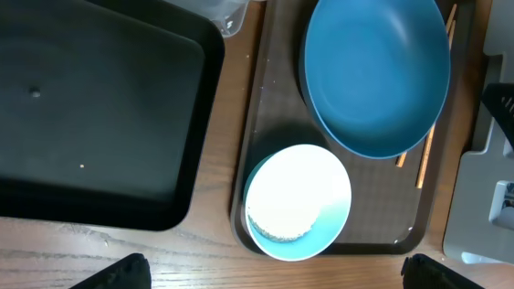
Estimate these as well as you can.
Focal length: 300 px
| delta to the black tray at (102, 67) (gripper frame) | Left: 14.9 cm, then up: 3.6 cm, then forward: 19.3 cm |
